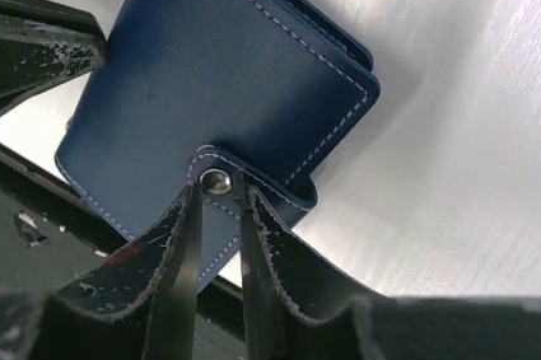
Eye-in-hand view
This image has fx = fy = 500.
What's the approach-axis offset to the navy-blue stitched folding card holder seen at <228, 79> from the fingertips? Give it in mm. 20
